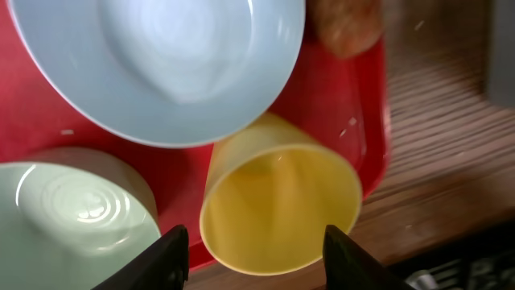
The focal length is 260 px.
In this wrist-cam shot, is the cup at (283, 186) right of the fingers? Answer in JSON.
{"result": true}
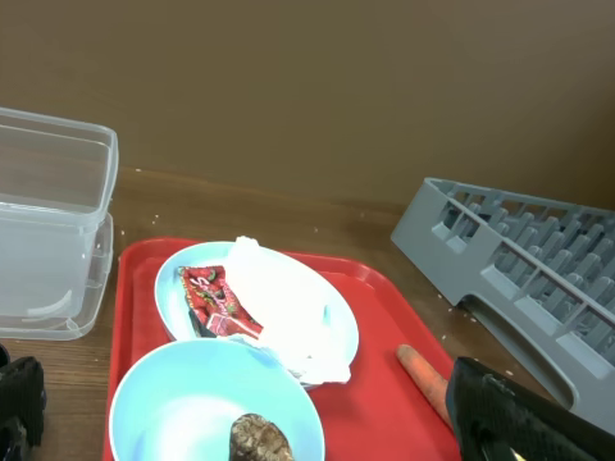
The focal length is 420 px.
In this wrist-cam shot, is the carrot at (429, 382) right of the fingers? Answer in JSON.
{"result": true}
